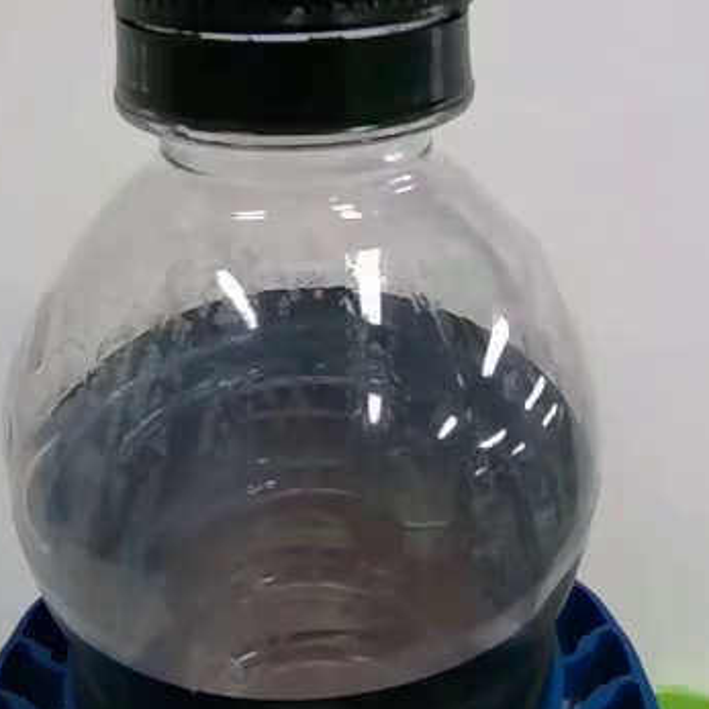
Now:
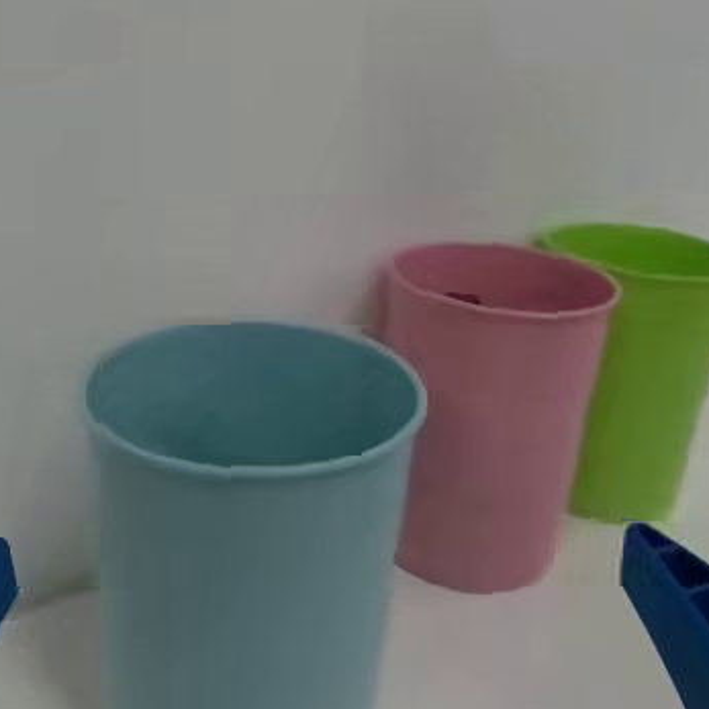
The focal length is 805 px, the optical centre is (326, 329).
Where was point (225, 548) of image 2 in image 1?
out of view
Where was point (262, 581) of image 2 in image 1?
out of view
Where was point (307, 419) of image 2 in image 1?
out of view
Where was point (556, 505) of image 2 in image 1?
out of view
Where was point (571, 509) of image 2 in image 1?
out of view
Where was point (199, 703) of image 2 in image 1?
out of view
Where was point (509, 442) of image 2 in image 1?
out of view
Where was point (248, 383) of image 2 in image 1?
out of view
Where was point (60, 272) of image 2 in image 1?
out of view
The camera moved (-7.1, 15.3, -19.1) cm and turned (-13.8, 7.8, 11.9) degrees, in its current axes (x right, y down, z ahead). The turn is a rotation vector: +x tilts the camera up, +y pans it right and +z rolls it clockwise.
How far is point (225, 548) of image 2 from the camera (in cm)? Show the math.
Match in image 1: out of view, so can't triangulate
Depth ≈ 32.3 cm
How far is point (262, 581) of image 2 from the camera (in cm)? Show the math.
Match in image 1: out of view, so can't triangulate
Depth ≈ 33.1 cm
